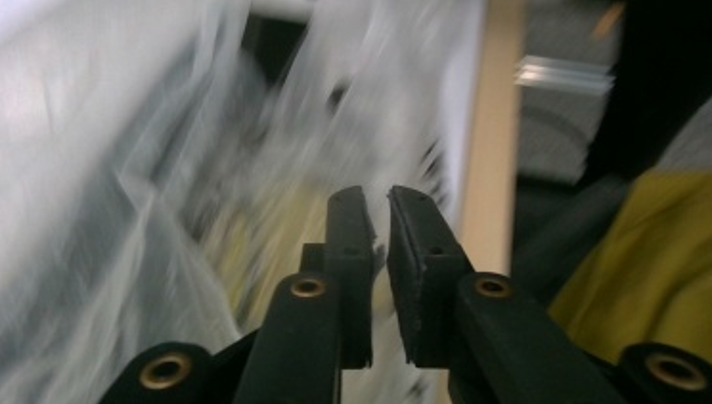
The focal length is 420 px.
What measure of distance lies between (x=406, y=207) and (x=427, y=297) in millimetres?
24

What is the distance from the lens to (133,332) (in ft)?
0.574

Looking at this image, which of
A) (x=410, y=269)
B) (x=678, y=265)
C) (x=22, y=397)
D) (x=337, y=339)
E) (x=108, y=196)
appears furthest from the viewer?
(x=678, y=265)

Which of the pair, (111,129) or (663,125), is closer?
(111,129)

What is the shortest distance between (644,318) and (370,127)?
0.184m

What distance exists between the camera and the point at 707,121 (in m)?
1.190

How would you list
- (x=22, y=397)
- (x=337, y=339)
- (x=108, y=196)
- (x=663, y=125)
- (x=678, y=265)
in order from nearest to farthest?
(x=337, y=339) < (x=22, y=397) < (x=108, y=196) < (x=678, y=265) < (x=663, y=125)

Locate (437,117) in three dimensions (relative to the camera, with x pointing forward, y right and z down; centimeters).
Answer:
(25.5, 4.9, -5.1)

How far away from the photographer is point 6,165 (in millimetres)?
220

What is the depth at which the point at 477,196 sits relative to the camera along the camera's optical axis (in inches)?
9.25

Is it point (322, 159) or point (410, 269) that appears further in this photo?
point (322, 159)

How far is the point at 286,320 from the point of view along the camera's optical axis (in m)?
0.062

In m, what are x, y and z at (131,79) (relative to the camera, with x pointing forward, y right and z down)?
(0.259, -0.145, -0.079)

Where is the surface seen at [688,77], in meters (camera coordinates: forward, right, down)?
(0.342, 0.266, -0.100)

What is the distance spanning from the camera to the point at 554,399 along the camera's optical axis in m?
0.048

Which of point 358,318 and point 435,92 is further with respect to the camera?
point 435,92

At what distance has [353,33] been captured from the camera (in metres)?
0.253

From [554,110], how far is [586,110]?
0.298ft

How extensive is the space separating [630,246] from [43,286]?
33.0 cm

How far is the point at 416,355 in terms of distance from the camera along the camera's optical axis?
0.259 feet

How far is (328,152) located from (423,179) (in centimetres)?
5.5

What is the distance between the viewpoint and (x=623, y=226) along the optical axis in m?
0.274

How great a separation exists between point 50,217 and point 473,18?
30.1cm
